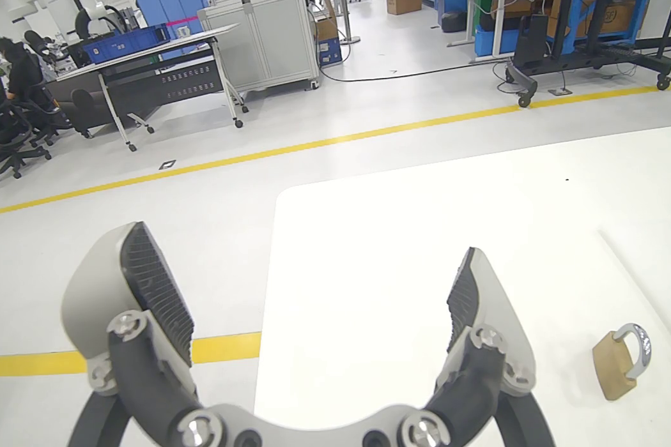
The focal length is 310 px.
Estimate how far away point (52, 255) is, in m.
1.847
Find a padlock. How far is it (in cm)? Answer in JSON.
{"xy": [618, 373], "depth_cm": 21.4}
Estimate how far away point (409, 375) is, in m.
0.271
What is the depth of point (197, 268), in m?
1.514
